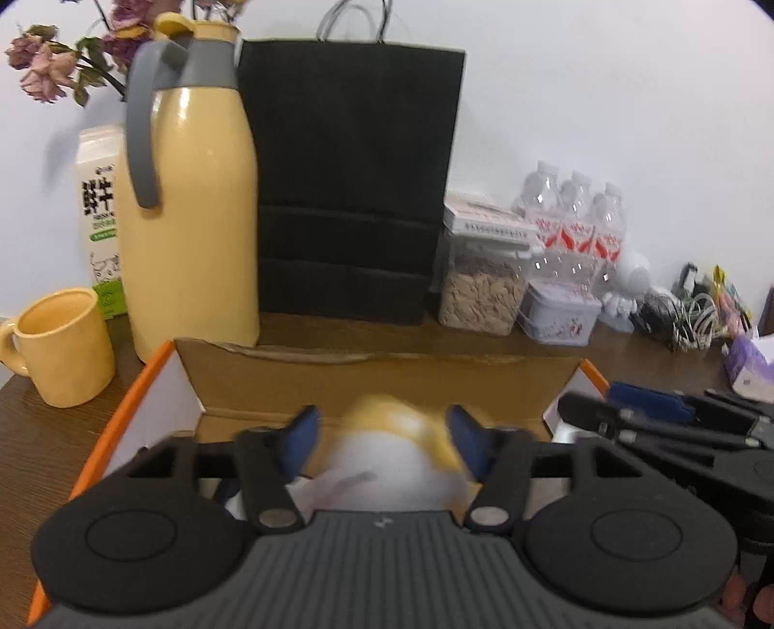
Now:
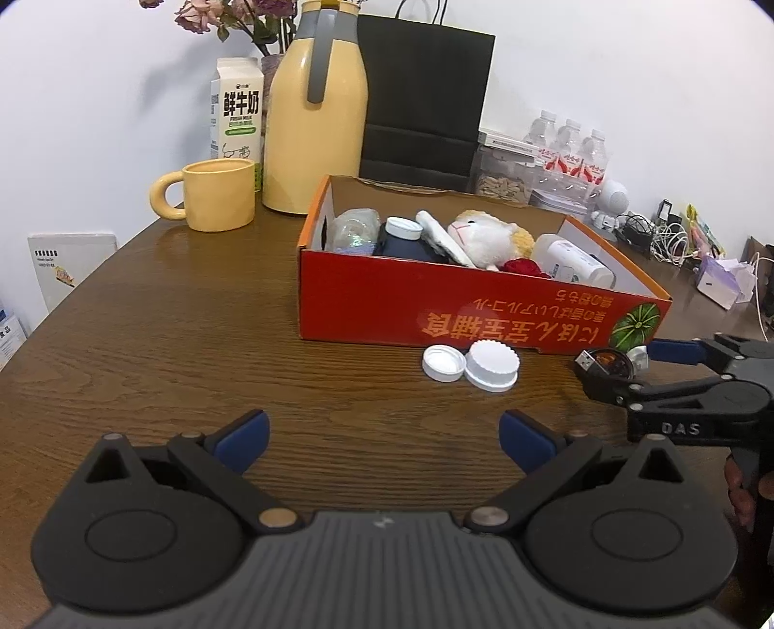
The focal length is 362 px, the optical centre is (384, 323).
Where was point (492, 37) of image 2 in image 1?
[461, 56]
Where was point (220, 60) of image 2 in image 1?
[82, 133]
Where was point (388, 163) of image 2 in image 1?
[312, 263]
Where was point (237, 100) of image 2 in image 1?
[100, 191]
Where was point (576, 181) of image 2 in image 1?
[586, 259]
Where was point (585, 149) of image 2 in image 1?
[596, 211]
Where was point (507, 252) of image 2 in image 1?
hidden
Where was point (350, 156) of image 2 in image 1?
[231, 278]
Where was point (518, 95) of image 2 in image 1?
[505, 140]
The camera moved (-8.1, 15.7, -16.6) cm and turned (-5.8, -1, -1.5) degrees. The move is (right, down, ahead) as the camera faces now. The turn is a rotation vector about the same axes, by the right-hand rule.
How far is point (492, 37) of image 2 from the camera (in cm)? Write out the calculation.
Match in image 1: (461, 56)
Lens distortion: too large to triangulate
Depth by eye ~ 42.7 cm
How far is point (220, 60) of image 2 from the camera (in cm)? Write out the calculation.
Match in image 1: (82, 133)
Lens distortion: too large to triangulate
Depth by eye ~ 41.3 cm
